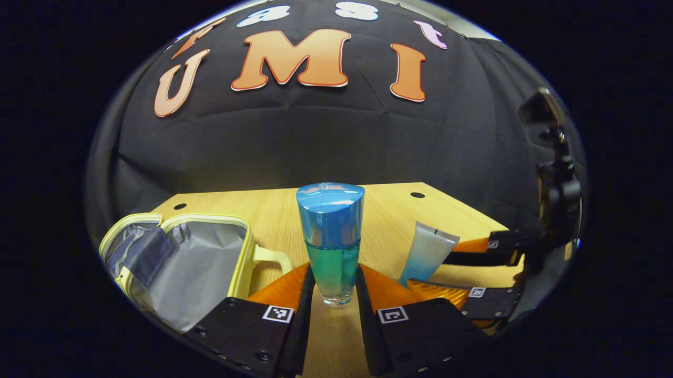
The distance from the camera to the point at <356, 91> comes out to 47.3 centimeters.
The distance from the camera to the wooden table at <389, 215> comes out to 42.8 centimeters.
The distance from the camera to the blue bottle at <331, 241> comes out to 8.8 centimeters.
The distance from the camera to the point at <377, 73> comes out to 43.5 centimeters.
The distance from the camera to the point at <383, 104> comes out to 50.3 centimeters.
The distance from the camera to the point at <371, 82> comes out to 45.9 centimeters.
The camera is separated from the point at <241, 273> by 15.9 centimeters.
